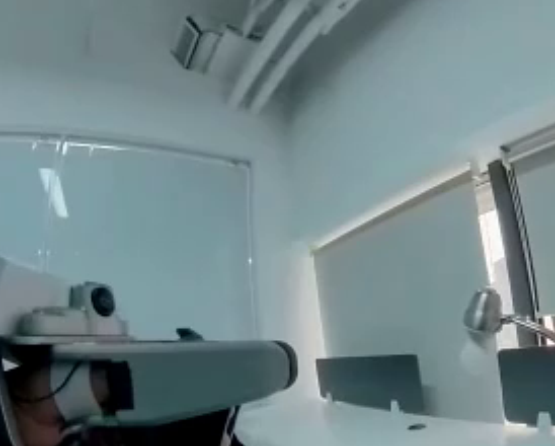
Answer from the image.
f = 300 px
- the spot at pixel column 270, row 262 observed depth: 6.7 ft.
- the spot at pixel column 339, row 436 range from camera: 2.9 ft.
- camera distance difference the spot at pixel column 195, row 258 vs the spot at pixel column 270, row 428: 2.5 ft.
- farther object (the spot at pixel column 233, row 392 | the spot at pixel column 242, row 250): The spot at pixel column 242, row 250.
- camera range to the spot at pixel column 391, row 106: 4.7 ft.
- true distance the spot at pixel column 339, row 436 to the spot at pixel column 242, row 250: 4.3 ft.
